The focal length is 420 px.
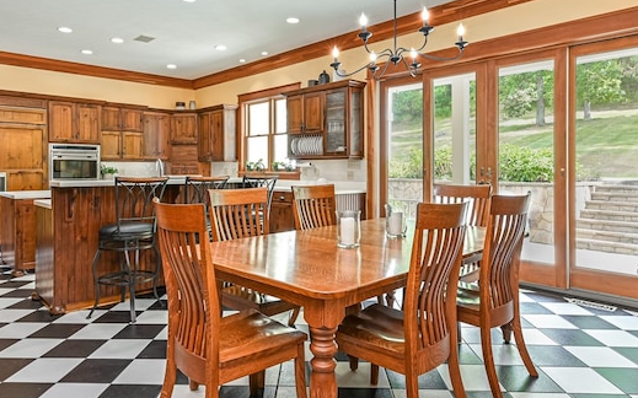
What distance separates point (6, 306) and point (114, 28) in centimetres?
328

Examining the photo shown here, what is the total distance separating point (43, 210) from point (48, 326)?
1035mm

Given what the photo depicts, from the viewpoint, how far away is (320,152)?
5.49 metres

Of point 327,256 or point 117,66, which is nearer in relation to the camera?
point 327,256

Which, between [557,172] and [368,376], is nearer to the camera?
[368,376]

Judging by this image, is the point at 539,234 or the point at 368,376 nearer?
the point at 368,376

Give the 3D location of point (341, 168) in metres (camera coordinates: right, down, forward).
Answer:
(0.28, -0.40, 5.60)

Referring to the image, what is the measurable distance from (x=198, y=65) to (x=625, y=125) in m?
5.67

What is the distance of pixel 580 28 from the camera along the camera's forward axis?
3632 mm

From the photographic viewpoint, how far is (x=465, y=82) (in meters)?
4.47

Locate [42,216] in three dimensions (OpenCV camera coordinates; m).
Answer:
(-2.39, 0.15, 3.56)

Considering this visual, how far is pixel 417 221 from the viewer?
1610mm

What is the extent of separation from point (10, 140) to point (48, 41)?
1.51m

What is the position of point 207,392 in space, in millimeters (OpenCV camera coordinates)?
(-410, 705, 1546)

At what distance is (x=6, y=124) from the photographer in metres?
5.65

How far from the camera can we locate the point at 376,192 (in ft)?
17.1

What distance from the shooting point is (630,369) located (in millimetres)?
2517

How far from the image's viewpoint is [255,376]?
85.0 inches

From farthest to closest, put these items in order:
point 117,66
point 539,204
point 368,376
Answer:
point 117,66, point 539,204, point 368,376

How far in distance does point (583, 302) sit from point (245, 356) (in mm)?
3257

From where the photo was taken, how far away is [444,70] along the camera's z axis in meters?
4.54

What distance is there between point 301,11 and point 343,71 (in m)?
1.08

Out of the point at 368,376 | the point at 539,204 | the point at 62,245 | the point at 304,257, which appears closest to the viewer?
the point at 304,257
